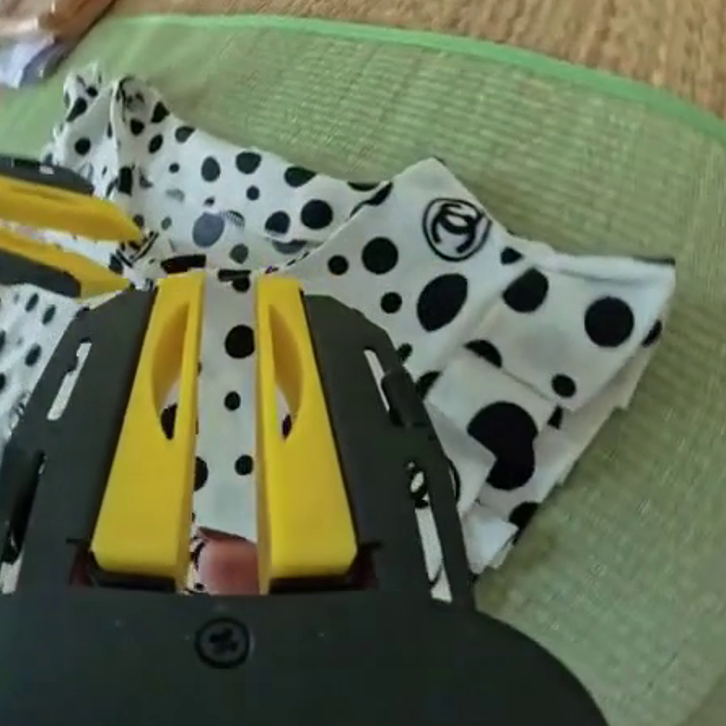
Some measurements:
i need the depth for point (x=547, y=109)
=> 23.2 cm
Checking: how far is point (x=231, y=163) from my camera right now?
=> 28.0 cm
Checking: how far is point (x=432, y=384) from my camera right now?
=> 20.8 cm
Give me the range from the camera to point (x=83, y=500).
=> 6.0 cm
